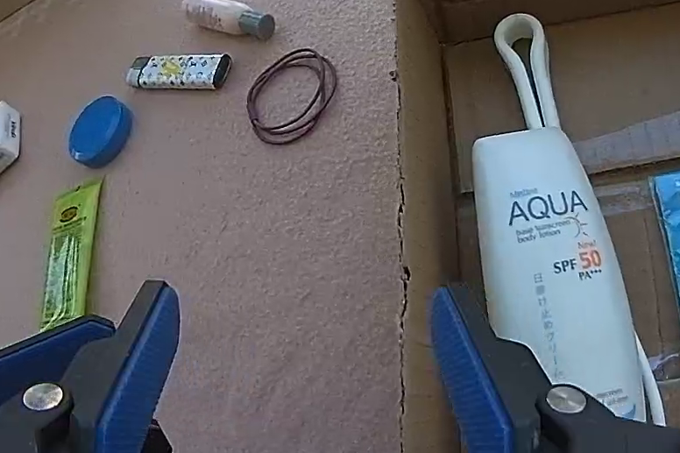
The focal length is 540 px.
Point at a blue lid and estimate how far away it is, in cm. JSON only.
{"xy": [101, 132], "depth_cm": 34.0}
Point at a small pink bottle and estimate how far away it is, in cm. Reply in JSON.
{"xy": [226, 16], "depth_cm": 32.5}
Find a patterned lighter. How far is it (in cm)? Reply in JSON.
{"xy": [180, 71], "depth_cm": 33.2}
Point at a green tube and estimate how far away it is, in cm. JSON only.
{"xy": [73, 251], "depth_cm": 30.6}
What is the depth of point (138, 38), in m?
0.391
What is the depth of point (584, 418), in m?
0.068
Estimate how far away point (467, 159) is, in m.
0.225
